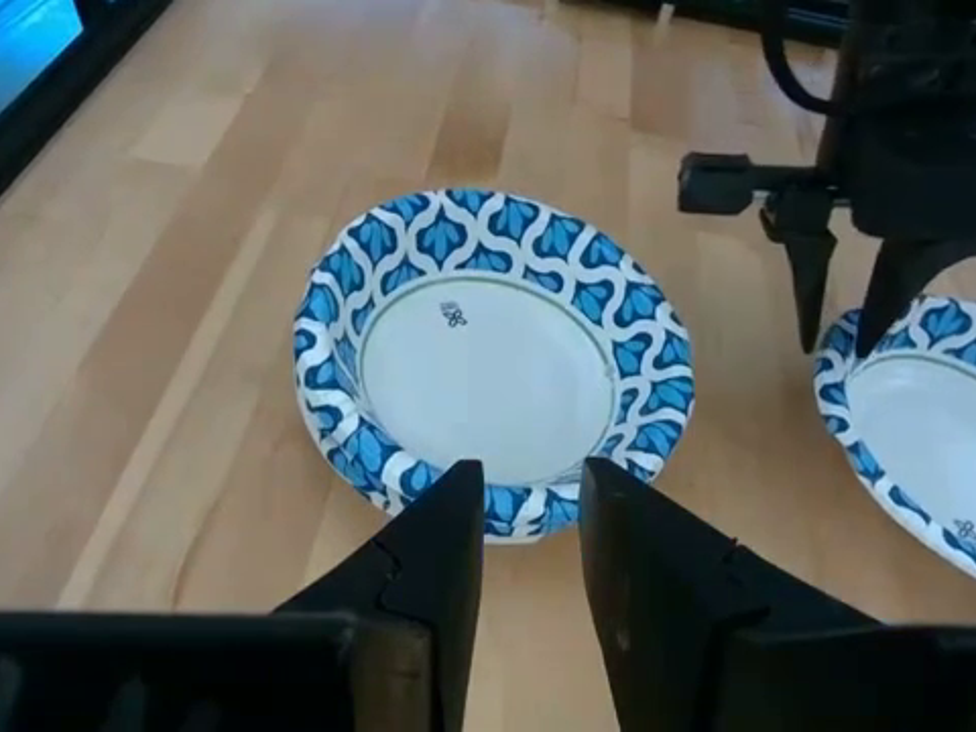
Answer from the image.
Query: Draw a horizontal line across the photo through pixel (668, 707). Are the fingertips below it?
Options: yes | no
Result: no
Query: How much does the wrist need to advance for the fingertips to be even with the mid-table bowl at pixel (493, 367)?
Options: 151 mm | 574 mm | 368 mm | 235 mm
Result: 235 mm
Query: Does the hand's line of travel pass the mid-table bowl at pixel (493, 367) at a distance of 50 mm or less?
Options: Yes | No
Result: No
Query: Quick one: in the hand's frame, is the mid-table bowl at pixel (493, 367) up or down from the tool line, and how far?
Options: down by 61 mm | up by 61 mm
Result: down by 61 mm
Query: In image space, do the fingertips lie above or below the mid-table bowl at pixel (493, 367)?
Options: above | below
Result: below
